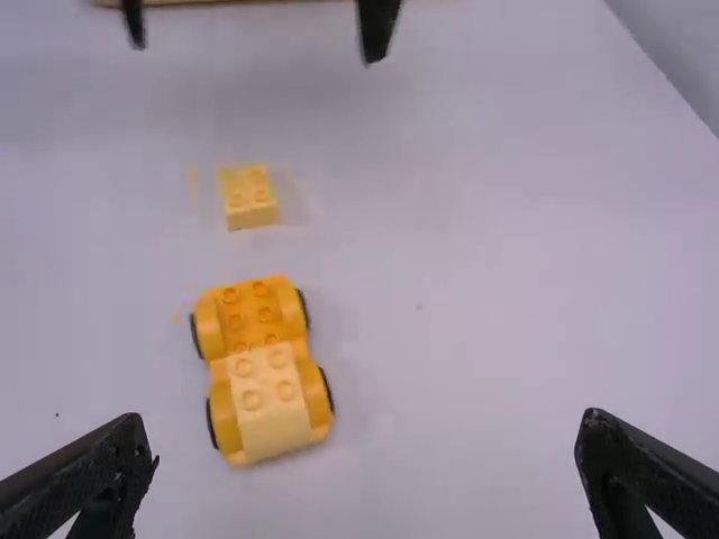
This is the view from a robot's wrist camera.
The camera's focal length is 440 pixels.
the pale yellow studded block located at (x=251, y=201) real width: 30 mm
